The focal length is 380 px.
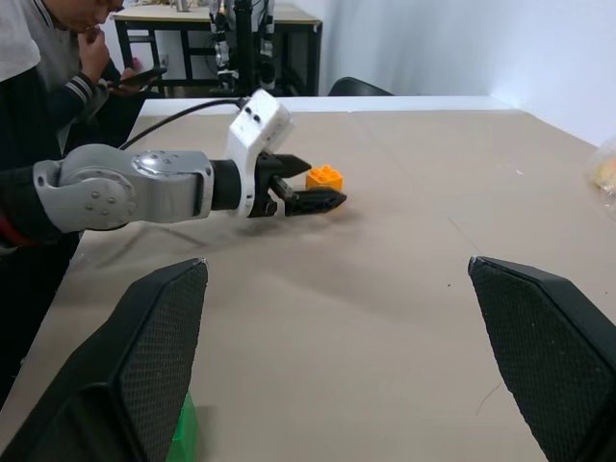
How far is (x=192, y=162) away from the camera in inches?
12.10

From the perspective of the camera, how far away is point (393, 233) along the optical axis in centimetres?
38.7

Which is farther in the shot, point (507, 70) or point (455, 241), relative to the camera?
point (507, 70)

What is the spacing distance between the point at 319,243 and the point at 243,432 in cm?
19.0

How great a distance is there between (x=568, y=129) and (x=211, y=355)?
0.745 meters

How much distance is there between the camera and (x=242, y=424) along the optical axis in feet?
0.716

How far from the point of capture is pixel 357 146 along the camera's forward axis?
0.574 metres

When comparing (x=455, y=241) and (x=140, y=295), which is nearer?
(x=140, y=295)

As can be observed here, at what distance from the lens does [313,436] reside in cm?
21.4

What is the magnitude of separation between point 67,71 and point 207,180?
0.912m

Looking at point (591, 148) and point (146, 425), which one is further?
point (591, 148)

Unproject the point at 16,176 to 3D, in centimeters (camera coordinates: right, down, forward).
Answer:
(-19.8, -3.8, 25.9)

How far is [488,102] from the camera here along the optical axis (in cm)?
82.1

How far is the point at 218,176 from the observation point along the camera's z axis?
1.060ft

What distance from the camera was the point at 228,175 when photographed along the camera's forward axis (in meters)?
0.327

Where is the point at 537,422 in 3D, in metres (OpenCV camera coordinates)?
(0.047, 0.038, 0.074)

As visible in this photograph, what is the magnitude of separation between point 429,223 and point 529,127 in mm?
460

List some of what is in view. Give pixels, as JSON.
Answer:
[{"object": "seated person", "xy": [48, 58]}]
